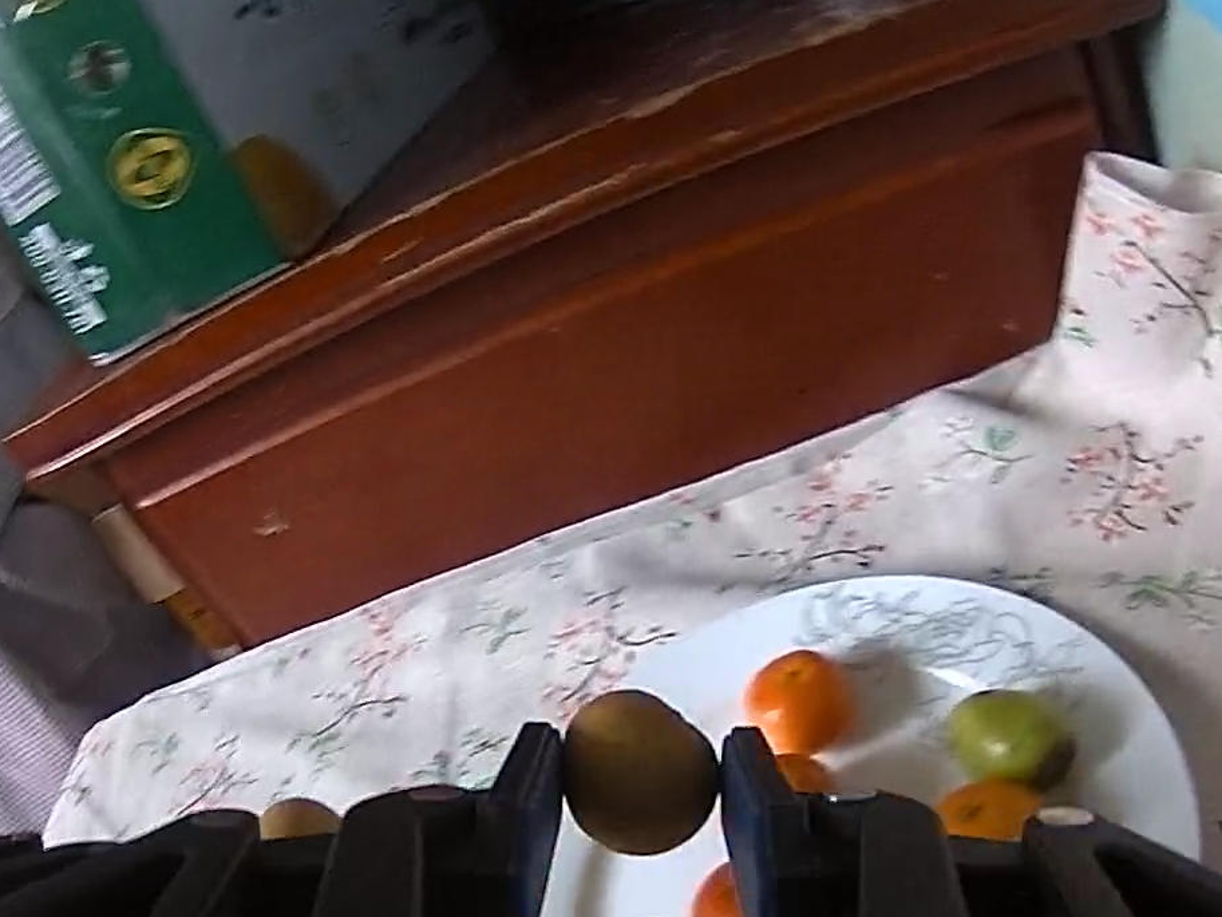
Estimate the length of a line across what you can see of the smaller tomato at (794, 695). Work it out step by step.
Real span ≈ 3.0 cm
Edge pixels: (770, 661), (829, 743)
Apparent span = √((829 − 770)² + (743 − 661)²) = 101 px
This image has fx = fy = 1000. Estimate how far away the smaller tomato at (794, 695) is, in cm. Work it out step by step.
Distance = focal length × real span ÷ apparent span = 1000 × 3.0 ÷ 101 = 29.7 cm
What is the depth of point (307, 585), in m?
0.437
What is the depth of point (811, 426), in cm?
38.5
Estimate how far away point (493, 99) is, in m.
0.415
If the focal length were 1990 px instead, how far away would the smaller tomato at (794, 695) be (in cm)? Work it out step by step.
Distance = focal length × real span ÷ apparent span = 1990 × 3.0 ÷ 101 = 59.1 cm
